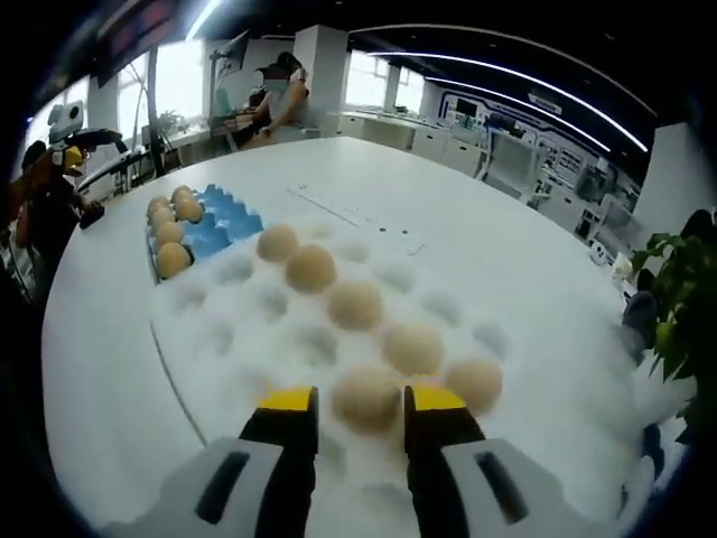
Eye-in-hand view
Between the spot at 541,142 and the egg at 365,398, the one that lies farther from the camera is the spot at 541,142.
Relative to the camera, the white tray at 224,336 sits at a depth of 14.8cm.
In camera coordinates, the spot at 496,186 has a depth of 153.4cm.
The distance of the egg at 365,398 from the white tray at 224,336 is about 10.9cm.
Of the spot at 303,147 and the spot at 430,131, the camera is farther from the spot at 430,131.
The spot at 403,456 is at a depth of 10.3cm.
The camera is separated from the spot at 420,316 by 18.2cm.
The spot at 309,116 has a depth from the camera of 176.3cm.
